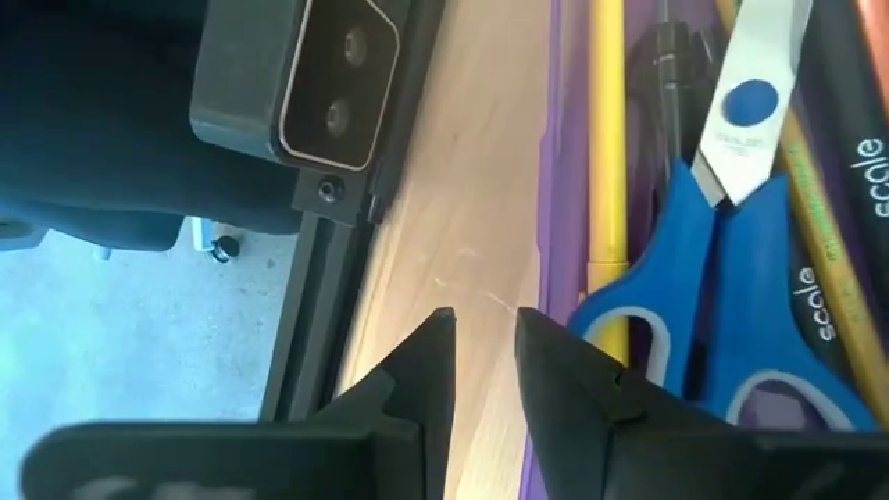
teleop check: sideways distance from claw to the black pen at x=667, y=84, in centimetres?
right: 4
fingertips to the yellow pencil at x=607, y=127, full move in tool frame pls
Use centimetres.
right: 3, up: 5, forward: 1
Estimate how far from the lens the black pen at x=667, y=84 is. Use centimetres. Digits only.
10
How far do you have to raise or lower the gripper, in its own frame, to point straight at the black pen at x=667, y=84, in centimetres?
up: 6
